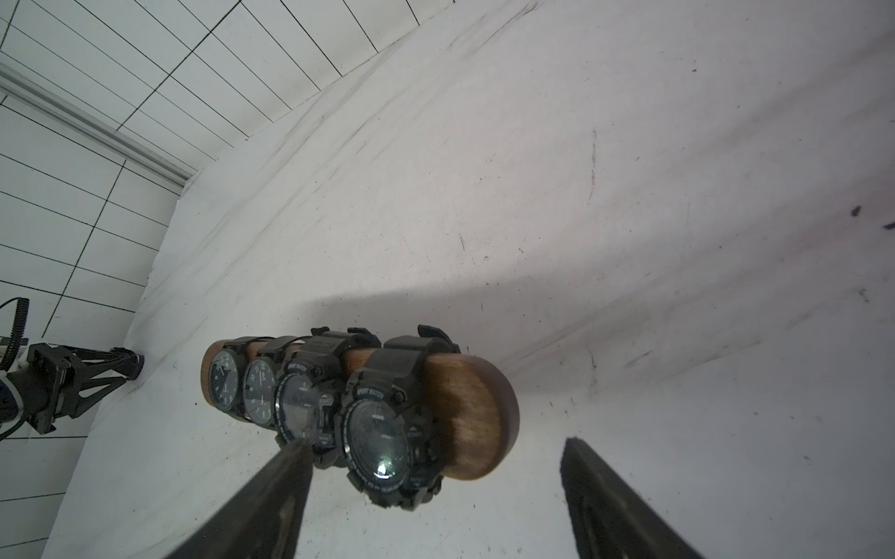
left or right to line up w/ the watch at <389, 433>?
left
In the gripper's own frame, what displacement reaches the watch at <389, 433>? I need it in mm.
21 to the left; 31 down; 33 forward
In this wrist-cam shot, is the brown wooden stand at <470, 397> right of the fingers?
Yes
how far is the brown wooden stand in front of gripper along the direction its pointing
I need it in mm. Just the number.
38
